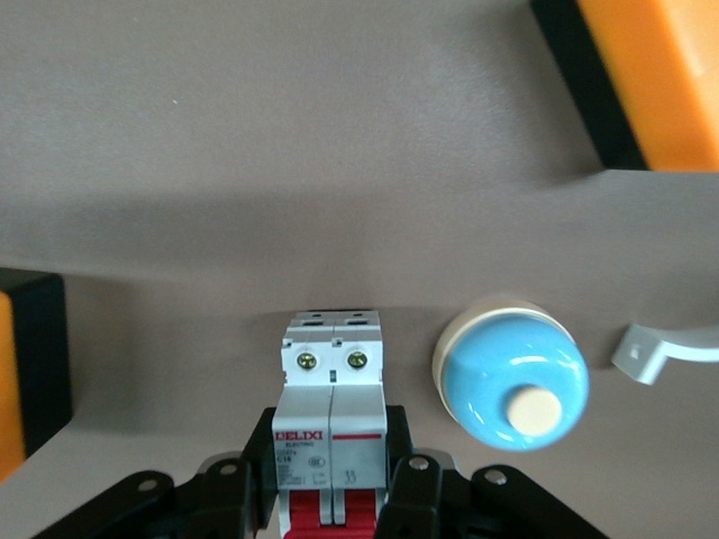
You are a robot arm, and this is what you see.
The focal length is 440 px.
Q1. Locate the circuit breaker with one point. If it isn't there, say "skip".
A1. [333, 404]

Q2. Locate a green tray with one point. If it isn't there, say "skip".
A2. skip

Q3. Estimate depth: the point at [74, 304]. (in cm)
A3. Roughly 19.9 centimeters from the viewpoint.

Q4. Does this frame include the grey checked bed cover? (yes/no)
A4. no

